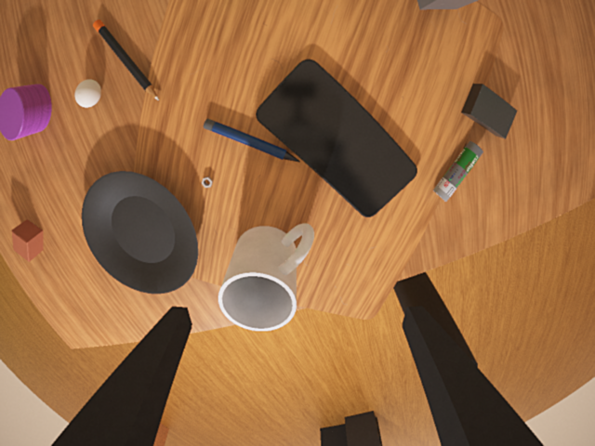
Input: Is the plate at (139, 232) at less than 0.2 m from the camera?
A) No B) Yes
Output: A
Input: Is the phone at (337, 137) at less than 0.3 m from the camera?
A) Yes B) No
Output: A
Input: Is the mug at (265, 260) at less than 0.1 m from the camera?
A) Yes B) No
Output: B
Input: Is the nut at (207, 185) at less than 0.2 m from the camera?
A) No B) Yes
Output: A
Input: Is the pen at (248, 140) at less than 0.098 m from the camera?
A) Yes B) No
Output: B
